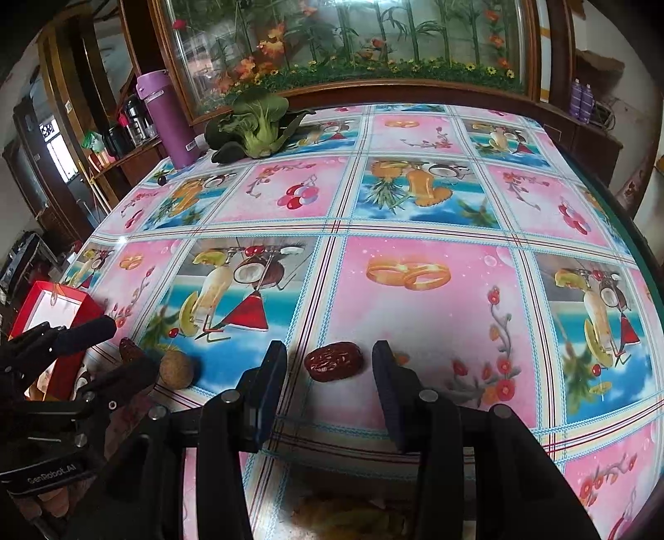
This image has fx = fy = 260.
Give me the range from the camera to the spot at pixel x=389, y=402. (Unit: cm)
Around 8.1cm.
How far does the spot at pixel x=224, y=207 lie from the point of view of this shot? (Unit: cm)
Around 25.3cm.
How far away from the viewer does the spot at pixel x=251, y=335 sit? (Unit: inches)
Around 5.8in.
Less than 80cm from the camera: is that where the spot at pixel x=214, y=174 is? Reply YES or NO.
YES.
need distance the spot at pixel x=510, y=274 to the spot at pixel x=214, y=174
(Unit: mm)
Around 378mm.
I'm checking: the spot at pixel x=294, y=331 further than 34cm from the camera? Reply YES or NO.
NO.
